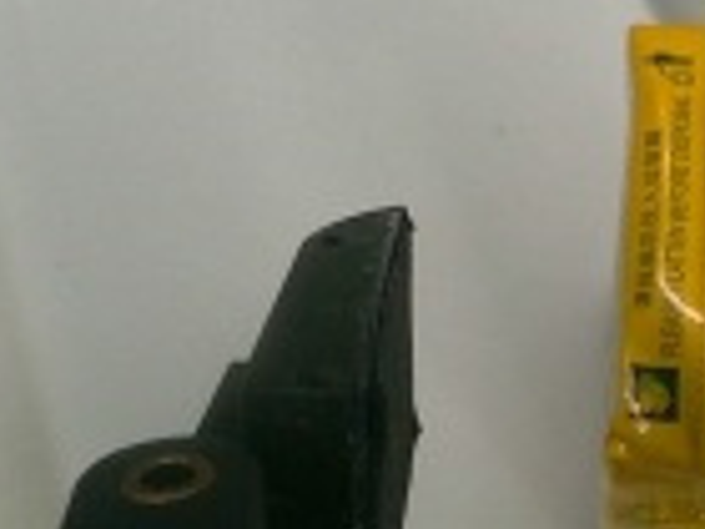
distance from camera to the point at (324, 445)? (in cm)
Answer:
7.7 cm
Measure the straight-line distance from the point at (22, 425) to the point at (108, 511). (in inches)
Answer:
7.8 in
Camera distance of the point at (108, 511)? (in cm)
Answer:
7.1 cm
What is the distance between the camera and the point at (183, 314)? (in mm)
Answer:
265 mm
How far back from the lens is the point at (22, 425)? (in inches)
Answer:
10.2 in
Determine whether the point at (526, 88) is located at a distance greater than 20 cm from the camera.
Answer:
yes
